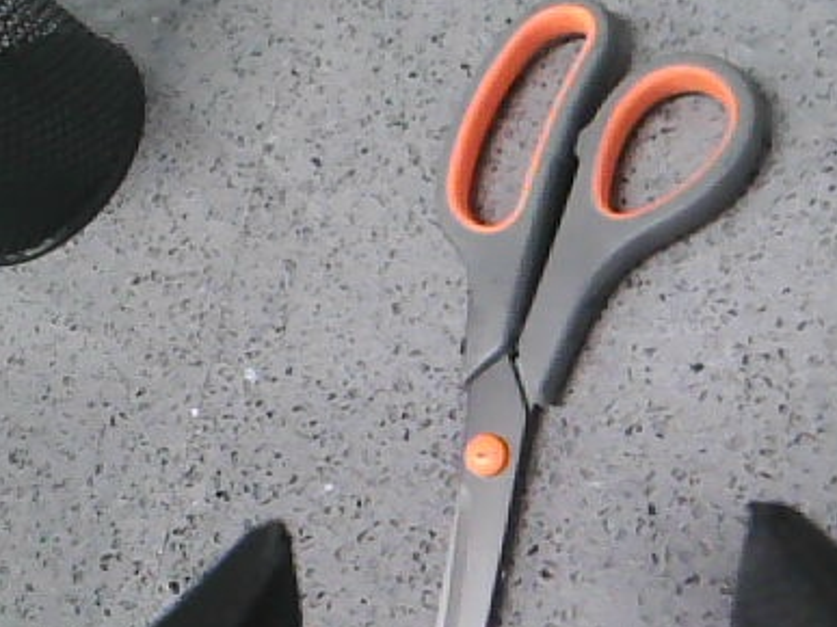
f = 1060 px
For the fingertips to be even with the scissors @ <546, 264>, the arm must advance 14.4 cm.
